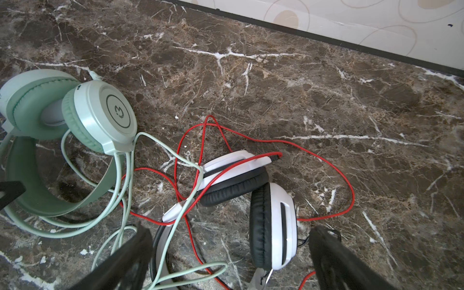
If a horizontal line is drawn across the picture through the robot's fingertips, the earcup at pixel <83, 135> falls above it.
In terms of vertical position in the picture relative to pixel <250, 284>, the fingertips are further up.
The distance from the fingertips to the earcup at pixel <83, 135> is 0.22m.
